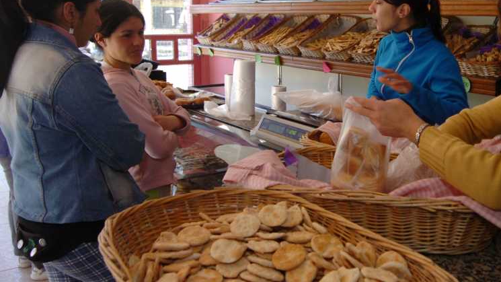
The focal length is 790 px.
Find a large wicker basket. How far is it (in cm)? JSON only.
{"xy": [401, 215], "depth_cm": 166.2}
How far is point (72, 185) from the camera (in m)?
2.03
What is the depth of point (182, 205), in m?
1.72
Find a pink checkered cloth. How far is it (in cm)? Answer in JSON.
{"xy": [427, 188], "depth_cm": 170.4}
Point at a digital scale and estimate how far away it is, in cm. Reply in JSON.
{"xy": [281, 131], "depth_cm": 300.2}
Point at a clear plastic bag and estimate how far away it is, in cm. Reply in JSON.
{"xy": [360, 155], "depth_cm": 182.7}
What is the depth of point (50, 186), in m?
2.03
